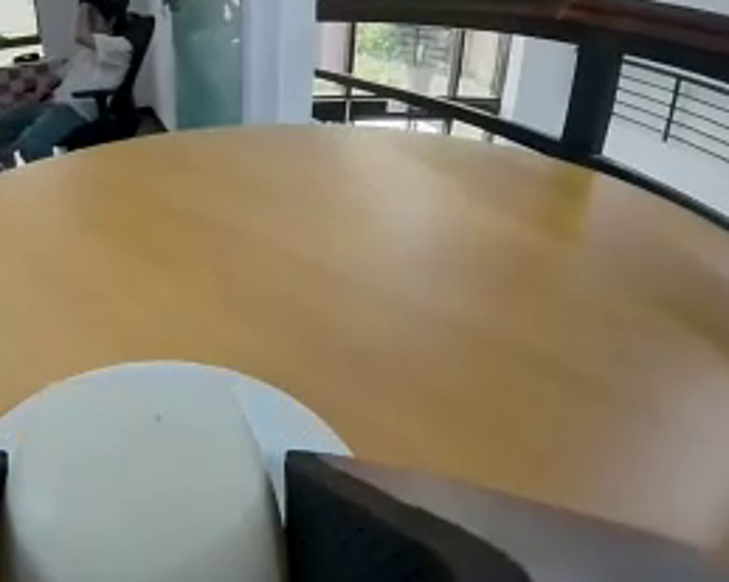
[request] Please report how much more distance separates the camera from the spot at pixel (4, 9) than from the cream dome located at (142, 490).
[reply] roughly 2274 mm
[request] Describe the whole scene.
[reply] A wide wooden tabletop with a curved far edge fills most of the view, with a pale rounded object over a white disc at the lower left and dark gripper parts at the bottom. Behind the table are dark railings, windows and a frosted glass panel. At the upper left, a person in a light top sits in a black office chair.
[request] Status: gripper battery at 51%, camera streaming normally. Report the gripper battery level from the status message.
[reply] 51%
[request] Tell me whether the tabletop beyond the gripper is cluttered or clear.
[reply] The tabletop beyond the gripper is clear.
